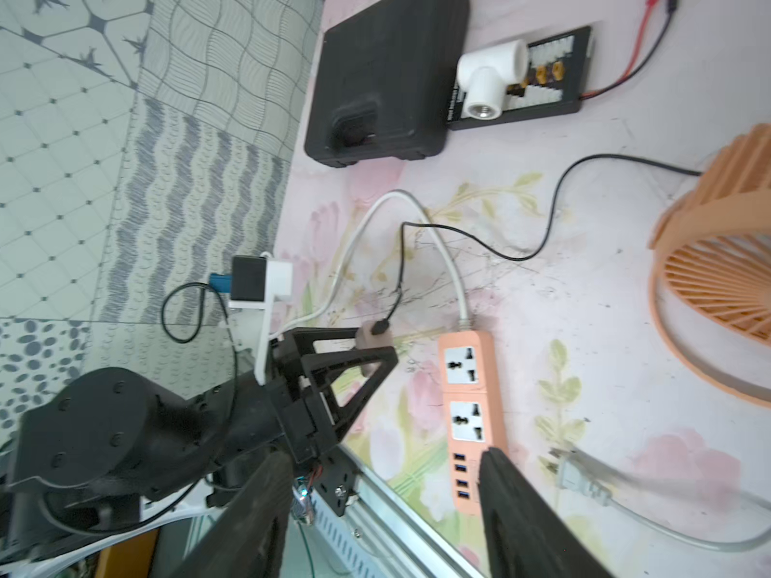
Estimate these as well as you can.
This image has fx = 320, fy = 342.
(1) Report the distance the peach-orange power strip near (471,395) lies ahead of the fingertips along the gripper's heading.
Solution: 17.6 cm
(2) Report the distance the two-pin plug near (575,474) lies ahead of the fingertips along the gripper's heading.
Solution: 11.0 cm
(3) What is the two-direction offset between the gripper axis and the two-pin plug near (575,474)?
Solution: right: 15.7 cm and down: 16.1 cm
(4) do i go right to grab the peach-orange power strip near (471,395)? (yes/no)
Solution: yes
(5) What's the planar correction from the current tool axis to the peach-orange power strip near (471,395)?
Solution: right: 8.6 cm and down: 14.6 cm
